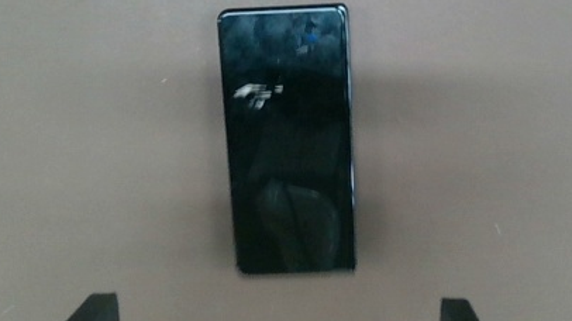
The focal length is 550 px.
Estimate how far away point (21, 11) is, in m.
0.30
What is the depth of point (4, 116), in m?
0.31
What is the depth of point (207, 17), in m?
0.30
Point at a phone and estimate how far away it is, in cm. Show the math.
Pixel: (286, 140)
Endpoints: (282, 8), (295, 274)
Apparent size = √((295 − 282)² + (274 − 8)²) = 266 px
Physical size ≈ 15.4 cm
Depth = focal length × physical size ÷ apparent size = 550 × 15.4 ÷ 266 = 31.8 cm
